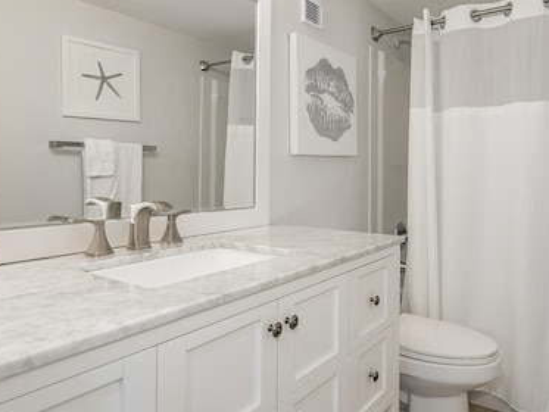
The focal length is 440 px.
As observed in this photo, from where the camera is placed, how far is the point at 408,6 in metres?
2.48

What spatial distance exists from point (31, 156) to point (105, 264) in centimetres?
32

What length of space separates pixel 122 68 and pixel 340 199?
1.29m

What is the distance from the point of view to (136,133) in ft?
4.48

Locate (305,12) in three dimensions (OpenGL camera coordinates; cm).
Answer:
(14, 88, -192)

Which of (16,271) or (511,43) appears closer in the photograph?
(16,271)

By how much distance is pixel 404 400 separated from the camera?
1.95 meters

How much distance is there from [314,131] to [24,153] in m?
1.19

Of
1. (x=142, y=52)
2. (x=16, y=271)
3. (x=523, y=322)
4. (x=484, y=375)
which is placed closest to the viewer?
(x=16, y=271)

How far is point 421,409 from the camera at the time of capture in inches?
71.2

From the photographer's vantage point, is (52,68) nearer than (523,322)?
Yes

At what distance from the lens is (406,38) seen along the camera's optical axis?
107 inches

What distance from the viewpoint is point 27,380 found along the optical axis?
62 cm

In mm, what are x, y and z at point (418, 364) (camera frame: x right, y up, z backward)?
(570, -615, -1693)

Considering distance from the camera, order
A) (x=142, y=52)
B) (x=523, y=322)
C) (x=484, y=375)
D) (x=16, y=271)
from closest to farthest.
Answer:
1. (x=16, y=271)
2. (x=142, y=52)
3. (x=484, y=375)
4. (x=523, y=322)

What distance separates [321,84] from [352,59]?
1.18 feet

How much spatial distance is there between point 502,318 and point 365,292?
1087 mm

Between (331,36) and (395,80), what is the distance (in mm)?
750

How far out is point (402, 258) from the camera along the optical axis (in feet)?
8.68

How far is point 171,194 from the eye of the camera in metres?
1.46

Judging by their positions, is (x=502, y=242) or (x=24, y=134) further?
(x=502, y=242)

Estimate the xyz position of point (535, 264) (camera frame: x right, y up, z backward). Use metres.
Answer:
(1.20, -0.27, -1.89)

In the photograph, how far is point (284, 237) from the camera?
1.54 meters
